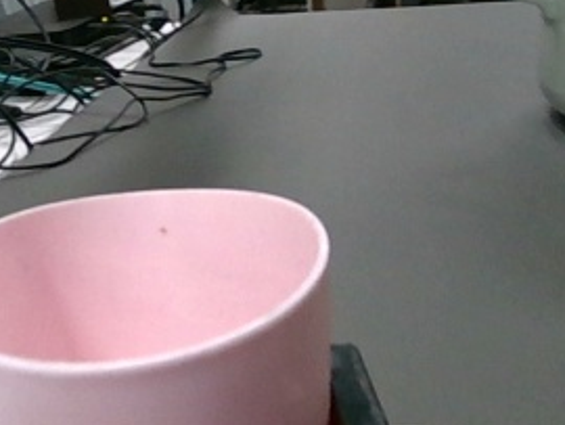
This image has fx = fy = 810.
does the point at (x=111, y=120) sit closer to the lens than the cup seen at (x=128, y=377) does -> nope
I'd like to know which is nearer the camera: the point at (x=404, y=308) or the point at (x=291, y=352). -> Between the point at (x=404, y=308) and the point at (x=291, y=352), the one that comes first in depth is the point at (x=291, y=352).
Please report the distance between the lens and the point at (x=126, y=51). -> By my estimate, the point at (x=126, y=51) is 1113 mm from the camera.
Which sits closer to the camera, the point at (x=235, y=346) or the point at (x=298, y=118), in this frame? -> Looking at the point at (x=235, y=346) and the point at (x=298, y=118), what sits nearer the lens is the point at (x=235, y=346).
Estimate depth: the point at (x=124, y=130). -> Seen from the camera, the point at (x=124, y=130) lies at a depth of 797 mm.
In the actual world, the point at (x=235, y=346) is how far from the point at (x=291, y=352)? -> In the real scene, the point at (x=235, y=346) and the point at (x=291, y=352) are separated by 11 mm, point to point.
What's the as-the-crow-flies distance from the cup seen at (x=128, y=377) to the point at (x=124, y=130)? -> The distance separating the cup seen at (x=128, y=377) and the point at (x=124, y=130) is roughly 715 mm.
